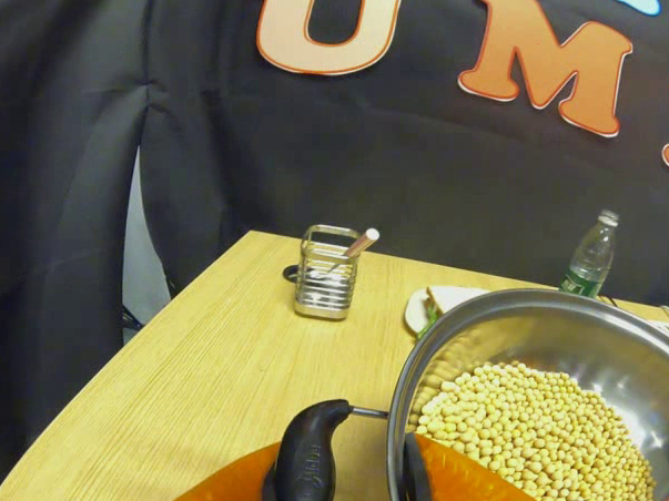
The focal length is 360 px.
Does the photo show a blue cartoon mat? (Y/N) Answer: N
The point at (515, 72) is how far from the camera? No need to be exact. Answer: ~51 cm
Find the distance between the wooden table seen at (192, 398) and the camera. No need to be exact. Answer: ~28 cm
